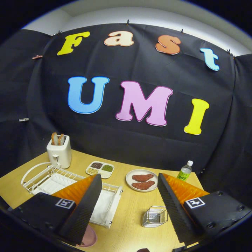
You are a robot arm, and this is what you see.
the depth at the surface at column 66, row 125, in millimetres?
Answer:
806
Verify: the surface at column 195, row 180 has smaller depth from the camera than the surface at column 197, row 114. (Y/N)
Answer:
Y.
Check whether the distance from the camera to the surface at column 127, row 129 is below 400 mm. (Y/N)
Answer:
N.
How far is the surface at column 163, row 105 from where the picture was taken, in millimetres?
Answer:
720
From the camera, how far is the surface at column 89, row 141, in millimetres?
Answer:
819
